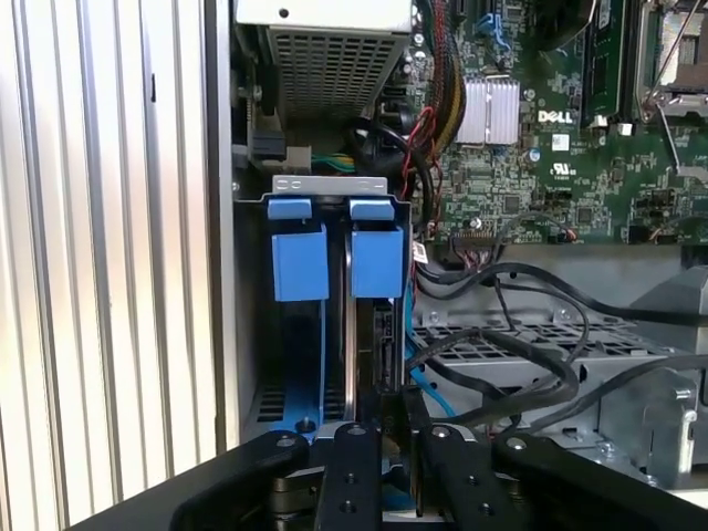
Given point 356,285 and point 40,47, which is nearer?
point 356,285

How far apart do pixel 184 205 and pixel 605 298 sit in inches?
13.19

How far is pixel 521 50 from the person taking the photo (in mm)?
308

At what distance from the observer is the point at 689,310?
0.263 m

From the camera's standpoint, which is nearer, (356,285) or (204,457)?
(356,285)

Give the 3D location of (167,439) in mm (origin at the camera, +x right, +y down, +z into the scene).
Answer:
(-137, 125, 322)

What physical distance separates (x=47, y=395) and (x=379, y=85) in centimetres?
30.5

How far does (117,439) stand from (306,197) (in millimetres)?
261

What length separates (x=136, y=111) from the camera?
0.300 metres

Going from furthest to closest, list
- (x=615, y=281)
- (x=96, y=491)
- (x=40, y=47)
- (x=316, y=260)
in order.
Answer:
(x=615, y=281) > (x=96, y=491) > (x=40, y=47) > (x=316, y=260)

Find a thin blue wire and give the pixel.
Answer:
[426, 382]

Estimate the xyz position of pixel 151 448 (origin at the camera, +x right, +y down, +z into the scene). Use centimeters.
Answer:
(-14.9, 13.1, 32.0)

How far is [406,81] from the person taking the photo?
0.300 m

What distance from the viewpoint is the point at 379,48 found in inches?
6.63

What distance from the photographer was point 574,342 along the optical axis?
28.4 centimetres

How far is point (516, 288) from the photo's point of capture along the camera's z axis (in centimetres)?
33.9

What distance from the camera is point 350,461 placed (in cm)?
9.4

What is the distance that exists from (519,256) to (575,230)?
0.046 m
